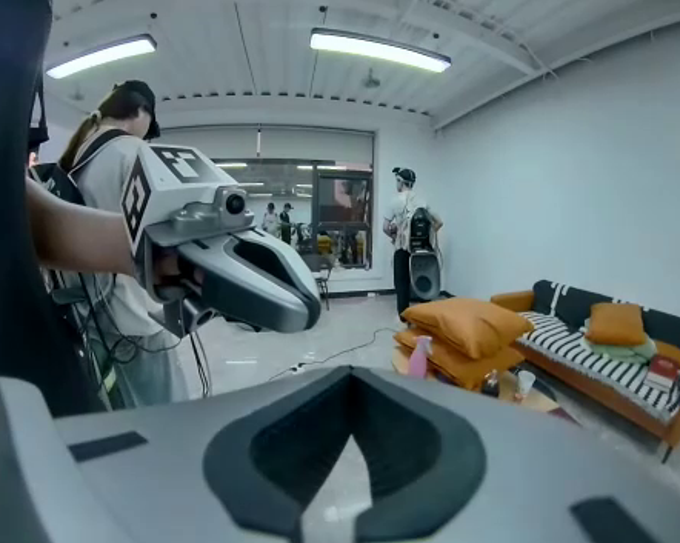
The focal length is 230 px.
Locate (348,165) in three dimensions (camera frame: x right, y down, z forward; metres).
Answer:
(0.120, -1.696, 3.488)

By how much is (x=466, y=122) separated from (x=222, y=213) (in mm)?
3809

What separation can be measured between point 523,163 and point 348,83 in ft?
7.813

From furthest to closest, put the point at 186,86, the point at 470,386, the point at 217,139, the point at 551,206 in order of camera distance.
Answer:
the point at 217,139, the point at 186,86, the point at 551,206, the point at 470,386

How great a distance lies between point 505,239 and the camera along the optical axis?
2.340 m

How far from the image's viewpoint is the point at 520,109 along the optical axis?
1.823 m

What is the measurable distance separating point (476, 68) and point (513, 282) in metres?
2.512

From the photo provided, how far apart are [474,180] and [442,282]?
1707 millimetres

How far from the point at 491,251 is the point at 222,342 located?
3248mm

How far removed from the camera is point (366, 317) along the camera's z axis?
2851 millimetres

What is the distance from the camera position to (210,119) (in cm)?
279.9

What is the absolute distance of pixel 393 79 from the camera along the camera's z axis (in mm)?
2319

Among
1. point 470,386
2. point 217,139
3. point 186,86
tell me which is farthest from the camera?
point 217,139

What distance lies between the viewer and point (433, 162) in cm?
344.1

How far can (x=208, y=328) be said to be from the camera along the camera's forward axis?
8.008ft

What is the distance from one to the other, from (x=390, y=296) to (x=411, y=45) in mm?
3220

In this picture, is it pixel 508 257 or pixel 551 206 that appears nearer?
pixel 551 206

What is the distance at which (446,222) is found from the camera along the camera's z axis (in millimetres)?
3461

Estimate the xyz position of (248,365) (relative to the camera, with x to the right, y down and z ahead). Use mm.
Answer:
(-765, 784, 1823)

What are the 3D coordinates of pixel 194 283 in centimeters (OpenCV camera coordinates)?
(-10.7, 1.0, 15.7)

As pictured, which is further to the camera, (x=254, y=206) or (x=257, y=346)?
(x=254, y=206)

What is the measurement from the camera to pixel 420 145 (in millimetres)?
3368
